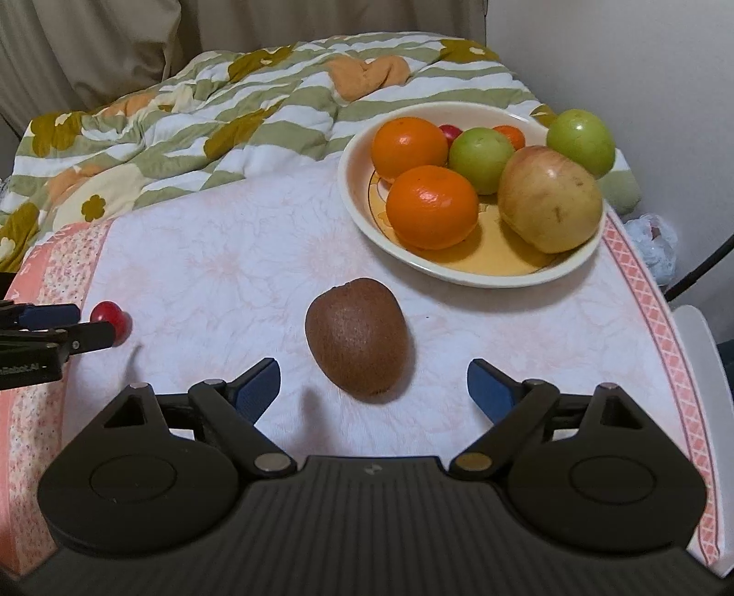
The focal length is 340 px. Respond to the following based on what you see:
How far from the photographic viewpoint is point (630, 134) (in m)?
0.562

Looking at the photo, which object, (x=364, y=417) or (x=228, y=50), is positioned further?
(x=228, y=50)

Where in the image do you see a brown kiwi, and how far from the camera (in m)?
[356,335], 0.167 m

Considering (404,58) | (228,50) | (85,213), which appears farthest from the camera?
(228,50)

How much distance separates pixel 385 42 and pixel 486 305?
3.462 ft

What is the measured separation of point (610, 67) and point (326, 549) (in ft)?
3.037

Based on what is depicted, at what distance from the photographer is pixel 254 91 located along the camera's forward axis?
0.758 metres

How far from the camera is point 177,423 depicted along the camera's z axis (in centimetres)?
8.2

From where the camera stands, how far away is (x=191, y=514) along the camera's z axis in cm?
3.9

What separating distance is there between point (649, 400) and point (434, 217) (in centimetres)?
18.9

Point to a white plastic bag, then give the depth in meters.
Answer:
(656, 243), 0.528 meters

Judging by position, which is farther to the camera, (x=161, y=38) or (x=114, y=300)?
(x=161, y=38)

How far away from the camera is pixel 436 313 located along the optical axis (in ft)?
0.685

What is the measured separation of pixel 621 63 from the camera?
49.0cm

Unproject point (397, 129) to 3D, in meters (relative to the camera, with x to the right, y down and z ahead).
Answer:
(0.019, -0.112, 0.234)

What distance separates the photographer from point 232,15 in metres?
0.923

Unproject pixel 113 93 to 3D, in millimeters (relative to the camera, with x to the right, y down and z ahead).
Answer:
(-1029, -749, 912)

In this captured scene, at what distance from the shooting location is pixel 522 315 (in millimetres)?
203

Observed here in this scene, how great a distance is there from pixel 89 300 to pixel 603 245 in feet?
1.463

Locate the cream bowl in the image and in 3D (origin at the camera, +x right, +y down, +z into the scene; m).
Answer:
(351, 193), at (-0.014, -0.061, 0.232)
